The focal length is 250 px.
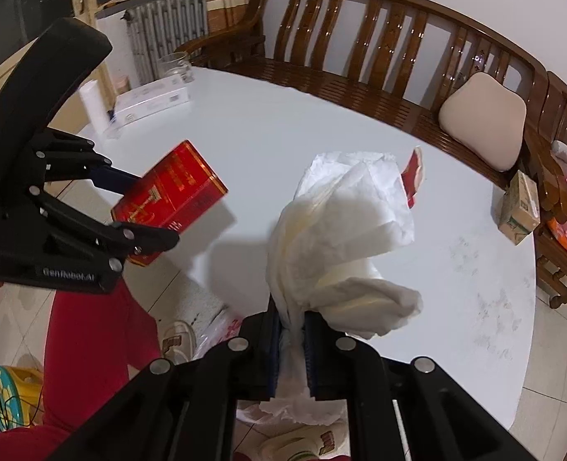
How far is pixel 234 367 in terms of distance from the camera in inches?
2.69

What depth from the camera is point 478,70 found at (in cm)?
76.1

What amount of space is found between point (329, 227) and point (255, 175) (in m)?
0.314

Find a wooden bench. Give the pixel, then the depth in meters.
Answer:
[375, 51], 1.003 meters

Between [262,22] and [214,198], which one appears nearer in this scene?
[214,198]

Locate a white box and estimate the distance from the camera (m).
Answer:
[151, 98], 0.476 m

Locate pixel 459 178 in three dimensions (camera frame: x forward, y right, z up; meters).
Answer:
(0.412, 0.349, 0.105)

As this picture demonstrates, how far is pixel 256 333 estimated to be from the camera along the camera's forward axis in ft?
0.281

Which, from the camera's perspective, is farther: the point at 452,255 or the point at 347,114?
the point at 347,114

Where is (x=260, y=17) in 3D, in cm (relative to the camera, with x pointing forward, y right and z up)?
(111.0, -15.1, 126.3)

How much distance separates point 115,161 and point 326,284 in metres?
0.502

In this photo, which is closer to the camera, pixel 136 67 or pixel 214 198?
pixel 214 198

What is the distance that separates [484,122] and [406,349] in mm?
1065

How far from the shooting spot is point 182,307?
775 mm

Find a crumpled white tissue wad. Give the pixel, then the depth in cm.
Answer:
[341,233], 9.2 cm

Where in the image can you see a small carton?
[519, 208]

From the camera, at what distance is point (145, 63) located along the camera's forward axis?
0.927 metres

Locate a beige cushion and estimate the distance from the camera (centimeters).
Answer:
[483,119], 75.5 centimeters

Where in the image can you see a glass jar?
[176, 66]

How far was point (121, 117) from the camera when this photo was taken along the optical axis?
0.461m

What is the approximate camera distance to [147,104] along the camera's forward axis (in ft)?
1.571

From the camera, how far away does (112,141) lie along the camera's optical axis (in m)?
0.453

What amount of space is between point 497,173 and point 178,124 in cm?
120.1
